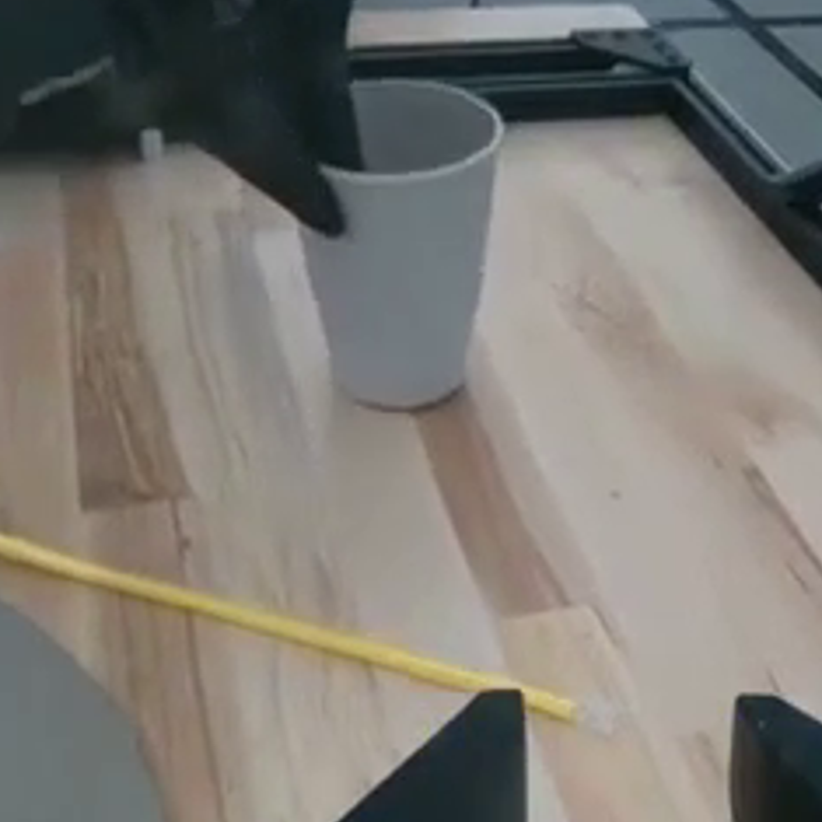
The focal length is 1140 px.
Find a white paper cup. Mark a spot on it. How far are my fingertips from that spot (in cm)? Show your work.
Where the fingertips would meet: at (634, 737), depth ≈ 10.9 cm
White paper cup: at (407, 243), depth ≈ 40.7 cm
Forward = object depth − fingertip depth = 40.7 − 10.9 = 29.8 cm
Right of the fingertips ≈ -5.2 cm
Down from the fingertips ≈ -12.6 cm
Distance = √(forward² + right² + down²) = √(29.8² + (-5.2)² + (-12.6)²) = 32.8 cm
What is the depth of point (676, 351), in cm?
51.5
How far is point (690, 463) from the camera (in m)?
0.460
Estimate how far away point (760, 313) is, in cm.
54.6
